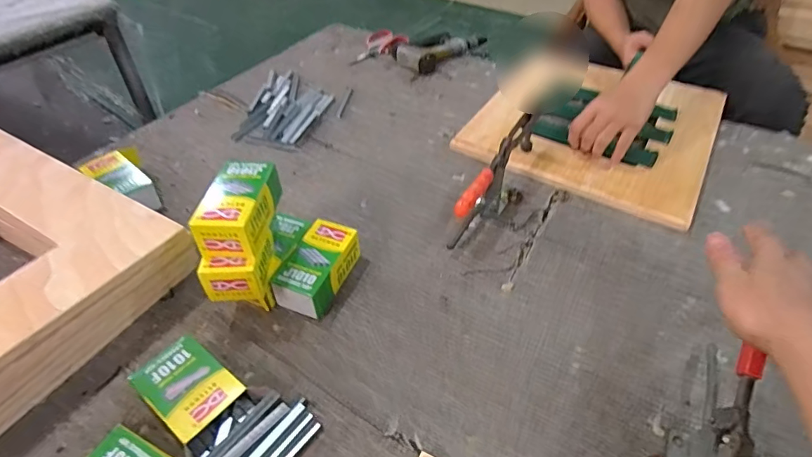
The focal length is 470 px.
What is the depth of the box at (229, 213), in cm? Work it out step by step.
Edge pixels: (188, 218), (273, 218)
True size parallel to the image plane ~ 10.1 cm
Size in the image = 273 - 188 = 85 px
Distance = focal length * true size / size in the image = 470 * 10.1 / 85 = 55.8 cm
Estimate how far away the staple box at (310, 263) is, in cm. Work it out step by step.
Edge pixels: (341, 224), (291, 310)
True size parallel to the image plane ~ 13.2 cm
Size in the image = sqrt((341 - 291)**2 + (310 - 224)**2) = 99 px
Distance = focal length * true size / size in the image = 470 * 13.2 / 99 = 62.7 cm
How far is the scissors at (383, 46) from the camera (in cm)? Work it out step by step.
Edge pixels: (349, 64), (408, 38)
True size parallel to the image plane ~ 15.9 cm
Size in the image = sqrt((408 - 349)**2 + (64 - 38)**2) = 64 px
Distance = focal length * true size / size in the image = 470 * 15.9 / 64 = 116.8 cm
